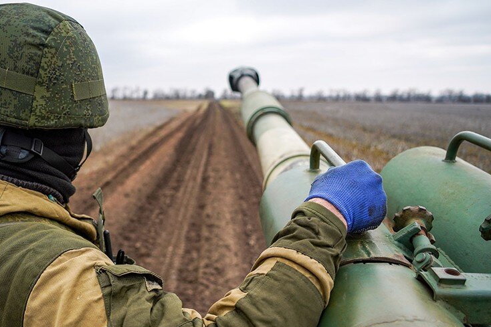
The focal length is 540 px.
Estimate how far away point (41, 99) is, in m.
0.938
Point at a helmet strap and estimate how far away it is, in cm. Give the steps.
Position in the image: (42, 152)
Opposite edges: (5, 134), (78, 169)
Span in the image = sqrt((78 - 5)^2 + (169 - 134)^2) = 81 px
Physical span ≈ 14.4 cm
Depth = focal length * physical span / span in the image = 540 * 14.4 / 81 = 96.0 cm
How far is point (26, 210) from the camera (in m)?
0.859
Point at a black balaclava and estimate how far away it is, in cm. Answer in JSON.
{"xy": [23, 159], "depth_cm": 92.6}
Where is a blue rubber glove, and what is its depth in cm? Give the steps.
Position in the image: (353, 194)
Opposite edges: (324, 172), (384, 218)
Span in the image = sqrt((384 - 324)^2 + (218 - 172)^2) = 76 px
Physical span ≈ 12.1 cm
Depth = focal length * physical span / span in the image = 540 * 12.1 / 76 = 86.0 cm
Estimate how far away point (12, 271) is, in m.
0.749
